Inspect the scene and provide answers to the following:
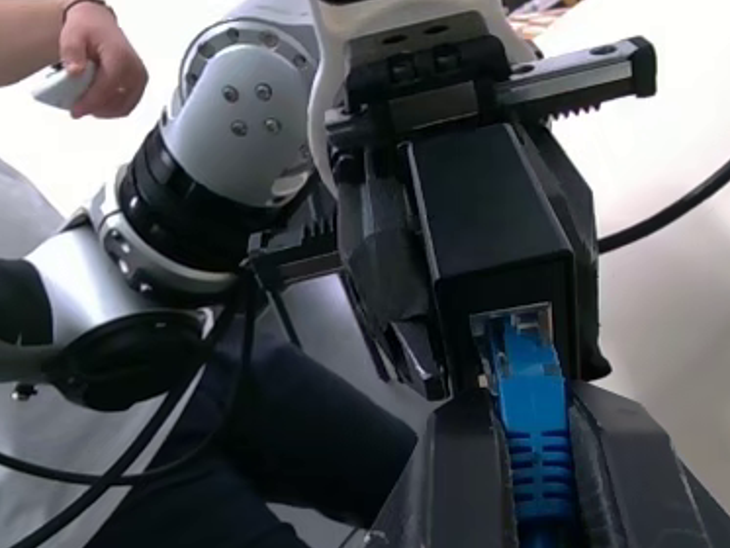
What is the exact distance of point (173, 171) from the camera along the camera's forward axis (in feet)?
0.93

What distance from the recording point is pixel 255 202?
0.27 m

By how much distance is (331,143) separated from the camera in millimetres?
163

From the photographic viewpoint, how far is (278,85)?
9.85 inches

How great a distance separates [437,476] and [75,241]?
27.9cm

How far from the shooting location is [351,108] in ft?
0.54

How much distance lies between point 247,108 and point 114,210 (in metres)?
0.09

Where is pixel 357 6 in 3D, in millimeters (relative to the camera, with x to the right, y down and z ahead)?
(-1, -55, 166)

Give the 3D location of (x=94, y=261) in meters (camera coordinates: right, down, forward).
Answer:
(-0.104, -0.004, 0.315)

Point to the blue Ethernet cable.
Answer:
[533, 441]

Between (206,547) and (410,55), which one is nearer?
(410,55)

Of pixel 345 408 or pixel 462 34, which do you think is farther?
pixel 345 408

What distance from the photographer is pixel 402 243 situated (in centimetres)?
12.9

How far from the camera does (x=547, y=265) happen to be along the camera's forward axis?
0.11 meters

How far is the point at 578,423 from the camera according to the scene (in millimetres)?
80

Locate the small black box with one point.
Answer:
(498, 231)

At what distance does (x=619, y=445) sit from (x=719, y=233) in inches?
10.19

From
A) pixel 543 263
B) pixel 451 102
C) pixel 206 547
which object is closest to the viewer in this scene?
pixel 543 263

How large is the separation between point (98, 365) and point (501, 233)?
9.46 inches
